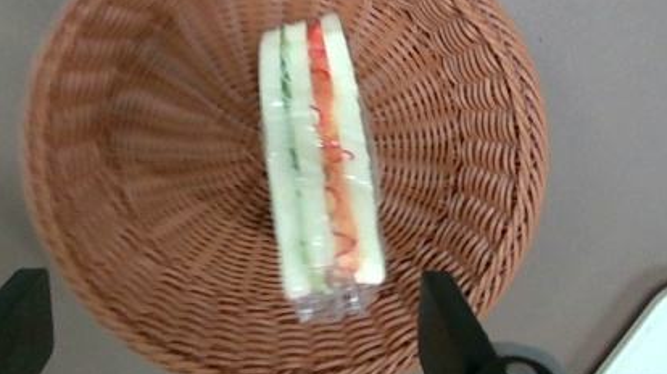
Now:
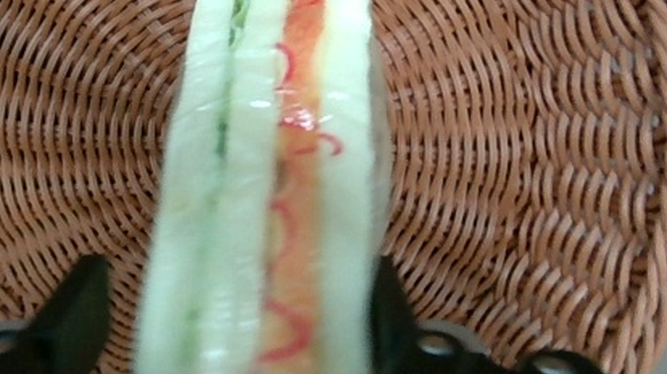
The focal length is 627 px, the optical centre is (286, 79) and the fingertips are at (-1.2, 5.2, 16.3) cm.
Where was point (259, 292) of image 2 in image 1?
[329, 229]
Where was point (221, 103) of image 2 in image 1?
[289, 142]
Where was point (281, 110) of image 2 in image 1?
[320, 142]
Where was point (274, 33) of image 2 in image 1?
[308, 99]
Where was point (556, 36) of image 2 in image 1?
[461, 68]
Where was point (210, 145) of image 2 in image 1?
[290, 165]
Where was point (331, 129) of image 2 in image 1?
[347, 148]
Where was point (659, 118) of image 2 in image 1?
[514, 115]
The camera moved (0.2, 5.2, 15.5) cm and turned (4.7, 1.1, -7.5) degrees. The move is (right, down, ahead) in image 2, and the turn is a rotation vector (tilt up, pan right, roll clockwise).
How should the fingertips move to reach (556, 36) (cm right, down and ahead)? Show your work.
Match in image 1: (461, 68)
Lens distortion: small
Without the rotation = (461, 68) rotated by (-4.7, -1.1, 7.5) degrees = (445, 141)
Shift in x = 445 − 556 = -111 px
Pixels from centre = 445 − 286 = 159 px
Depth = (focal length × move right − pixels from centre × move ahead) / shift = (627 × 0.2 − 159 × 15.5) / (-111) = (125.4 − 2464.5) / (-111) = -2339.1 / (-111) = 21.1 cm
Right of the camera = (x − centre x) × depth / focal length = (556 − 286) × 21.1 / 627 = 9.1 cm
Down from the camera = (y − centre y) × depth / focal length = (36 − 79) × 21.1 / 627 = -1.4 cm
From the fingertips = (right, down, depth) − fingertips = (9.1, -1.4, 21.1) − (-1.2, 5.2, 16.3) = (10.3, -6.6, 4.8) cm
If I closed now, would that point be between the fingertips? no
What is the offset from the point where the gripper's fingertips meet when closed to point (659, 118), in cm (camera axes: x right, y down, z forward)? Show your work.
Match in image 1: (514, 115)
Lens distortion: small
Without the rotation = (514, 115) rotated by (-4.7, -1.1, 7.5) degrees = (493, 195)
Shift in x = 493 − 659 = -166 px
Pixels from centre = 493 − 286 = 207 px
Depth = (focal length × move right − pixels from centre × move ahead) / shift = (627 × 0.2 − 207 × 15.5) / (-166) = (125.4 − 3208.5) / (-166) = -3083.1 / (-166) = 18.6 cm
Right of the camera = (x − centre x) × depth / focal length = (659 − 286) × 18.6 / 627 = 11.1 cm
Down from the camera = (y − centre y) × depth / focal length = (118 − 79) × 18.6 / 627 = 1.2 cm
From the fingertips = (right, down, depth) − fingertips = (11.1, 1.2, 18.6) − (-1.2, 5.2, 16.3) = (12.3, -4.0, 2.3) cm
If I closed now, would that point be between the fingertips? no
